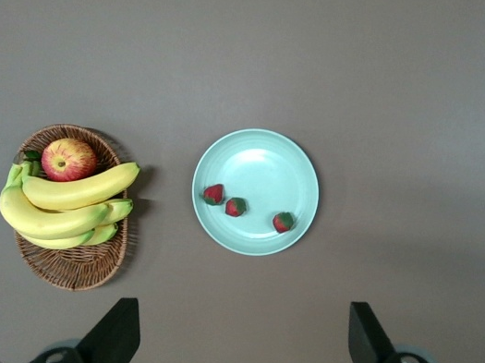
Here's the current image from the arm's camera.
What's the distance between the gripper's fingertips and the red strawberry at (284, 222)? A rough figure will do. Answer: 39 cm.
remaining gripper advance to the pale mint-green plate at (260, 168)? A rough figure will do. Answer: Approximately 42 cm.
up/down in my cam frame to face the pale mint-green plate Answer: Camera frame says up.
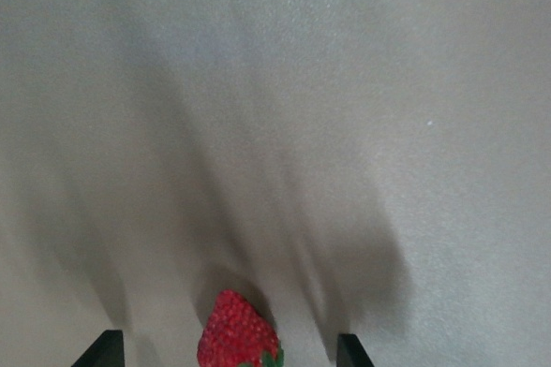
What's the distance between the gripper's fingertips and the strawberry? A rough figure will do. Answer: 3 cm.
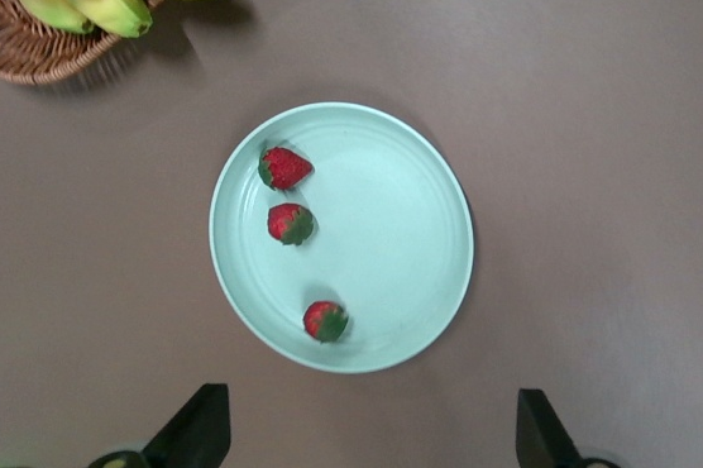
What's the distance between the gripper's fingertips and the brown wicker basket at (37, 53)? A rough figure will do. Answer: 41 cm.
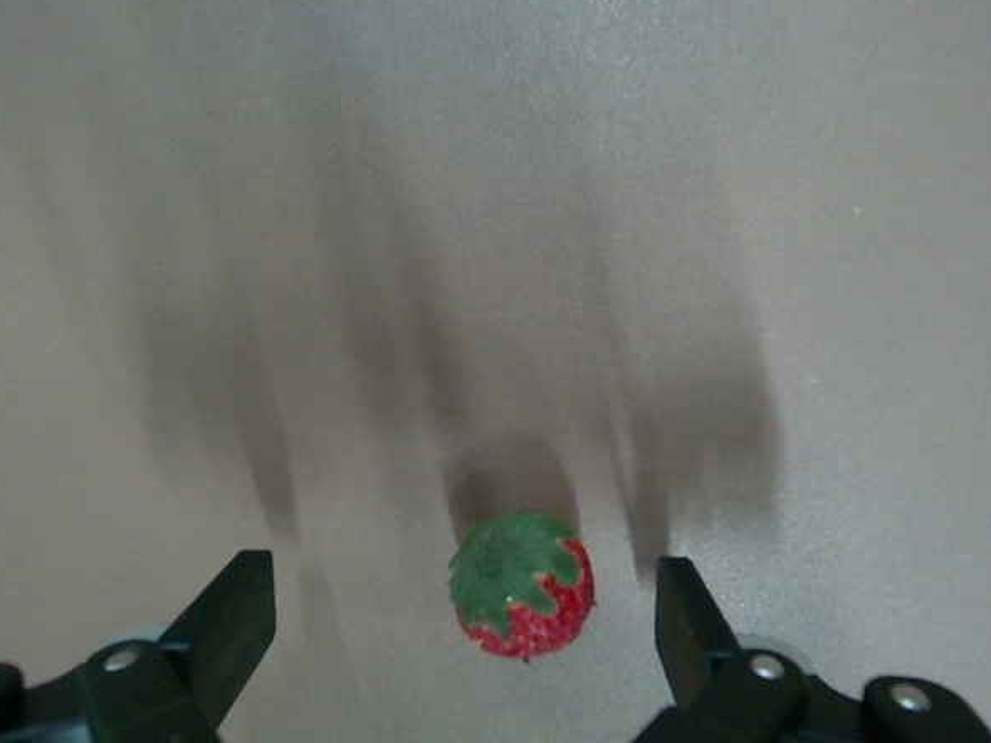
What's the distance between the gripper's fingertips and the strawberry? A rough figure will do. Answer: 3 cm.
